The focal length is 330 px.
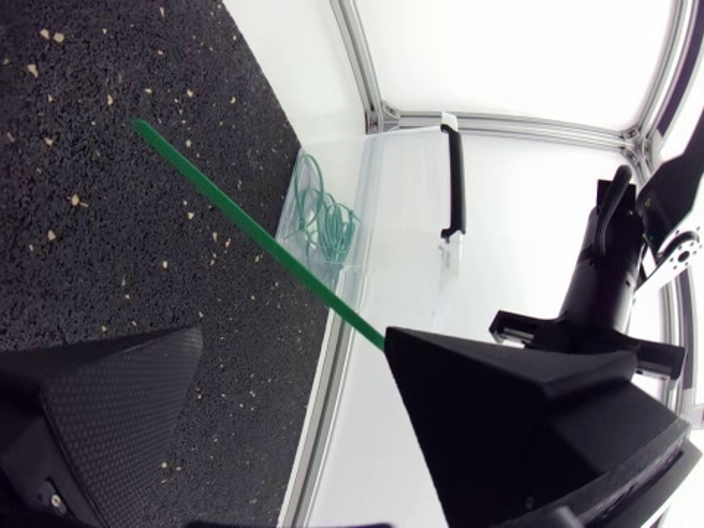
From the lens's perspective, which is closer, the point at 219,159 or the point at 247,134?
the point at 219,159

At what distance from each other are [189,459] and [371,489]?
432 millimetres

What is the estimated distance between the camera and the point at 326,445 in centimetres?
53.1

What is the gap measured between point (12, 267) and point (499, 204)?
2.526 ft

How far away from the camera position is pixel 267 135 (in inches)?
11.61

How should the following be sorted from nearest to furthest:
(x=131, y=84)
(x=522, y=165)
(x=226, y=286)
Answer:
(x=131, y=84) → (x=226, y=286) → (x=522, y=165)

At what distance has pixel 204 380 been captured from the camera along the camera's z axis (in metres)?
0.233

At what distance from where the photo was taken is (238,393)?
284 millimetres

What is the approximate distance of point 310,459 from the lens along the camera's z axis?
521 millimetres

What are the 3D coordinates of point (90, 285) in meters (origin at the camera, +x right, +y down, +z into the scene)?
(-0.131, 0.013, 0.131)

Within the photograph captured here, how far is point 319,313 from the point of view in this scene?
19.04 inches

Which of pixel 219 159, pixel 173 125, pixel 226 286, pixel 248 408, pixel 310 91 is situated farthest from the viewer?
pixel 310 91

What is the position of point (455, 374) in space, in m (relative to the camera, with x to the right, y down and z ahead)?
(0.024, 0.024, 0.069)

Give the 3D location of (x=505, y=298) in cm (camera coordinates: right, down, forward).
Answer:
(30.2, 6.9, 60.4)

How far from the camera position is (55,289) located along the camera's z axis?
0.109m

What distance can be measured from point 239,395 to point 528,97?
0.821 m

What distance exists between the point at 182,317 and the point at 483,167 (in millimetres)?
720

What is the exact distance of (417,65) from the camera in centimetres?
63.4

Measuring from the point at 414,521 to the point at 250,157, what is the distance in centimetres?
64.0

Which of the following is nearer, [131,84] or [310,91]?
[131,84]

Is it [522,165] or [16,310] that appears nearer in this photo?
[16,310]

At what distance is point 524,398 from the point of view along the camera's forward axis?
4.8 centimetres

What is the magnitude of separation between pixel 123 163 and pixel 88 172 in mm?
24
